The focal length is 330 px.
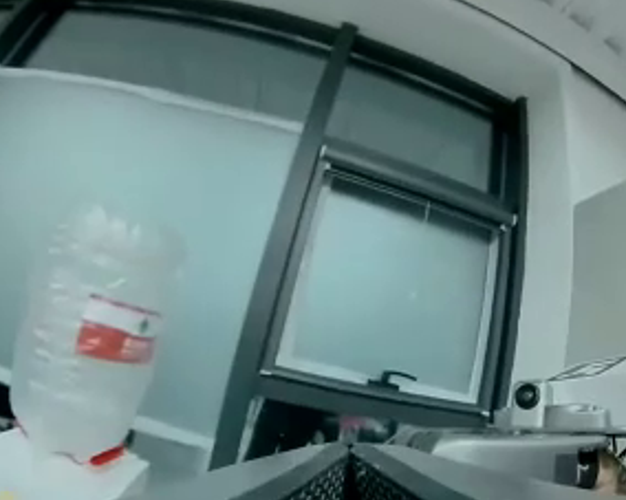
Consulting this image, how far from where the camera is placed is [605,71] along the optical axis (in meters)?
1.214

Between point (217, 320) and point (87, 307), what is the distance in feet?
1.924

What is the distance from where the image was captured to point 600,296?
0.759 metres

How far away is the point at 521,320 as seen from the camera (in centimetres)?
107.9

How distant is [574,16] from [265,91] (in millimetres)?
1536

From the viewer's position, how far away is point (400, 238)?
1.227 metres

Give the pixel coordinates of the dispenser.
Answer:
(40, 487)

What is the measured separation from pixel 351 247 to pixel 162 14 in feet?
4.998

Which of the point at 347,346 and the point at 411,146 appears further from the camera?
the point at 411,146

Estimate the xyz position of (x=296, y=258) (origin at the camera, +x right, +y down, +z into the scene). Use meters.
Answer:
(-0.056, 0.029, 1.109)

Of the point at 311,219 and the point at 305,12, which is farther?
the point at 305,12

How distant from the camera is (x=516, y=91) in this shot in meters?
1.409

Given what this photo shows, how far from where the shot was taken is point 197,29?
4.820 feet

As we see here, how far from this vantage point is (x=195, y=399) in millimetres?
994

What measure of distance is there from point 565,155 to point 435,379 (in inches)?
39.77

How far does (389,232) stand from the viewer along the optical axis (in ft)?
4.031

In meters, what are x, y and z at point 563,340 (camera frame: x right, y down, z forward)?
(0.784, 0.277, 0.851)

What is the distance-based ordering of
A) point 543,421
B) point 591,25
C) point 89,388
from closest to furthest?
point 543,421 → point 89,388 → point 591,25
